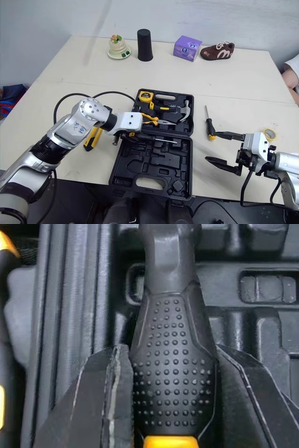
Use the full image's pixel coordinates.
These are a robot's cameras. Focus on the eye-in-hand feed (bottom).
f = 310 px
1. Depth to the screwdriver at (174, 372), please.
approx. 0.079 m
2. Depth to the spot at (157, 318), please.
approx. 0.087 m
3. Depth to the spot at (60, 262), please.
approx. 0.106 m
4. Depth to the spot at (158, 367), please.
approx. 0.081 m
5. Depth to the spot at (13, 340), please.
approx. 0.110 m
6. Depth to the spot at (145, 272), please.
approx. 0.098 m
